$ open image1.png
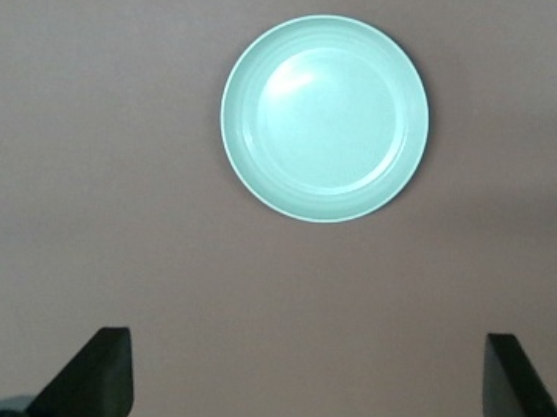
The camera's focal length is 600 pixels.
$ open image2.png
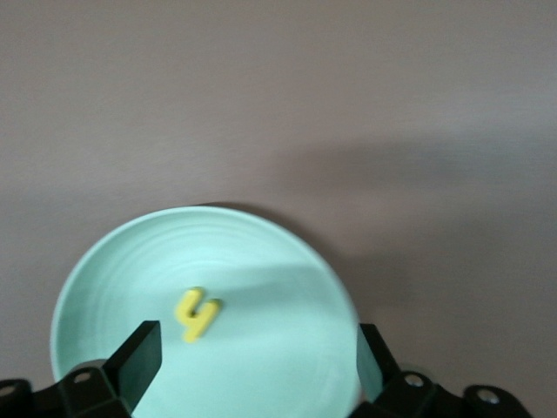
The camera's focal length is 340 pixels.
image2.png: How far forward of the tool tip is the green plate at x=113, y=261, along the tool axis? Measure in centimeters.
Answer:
5.8
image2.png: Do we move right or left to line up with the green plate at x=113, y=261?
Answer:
left
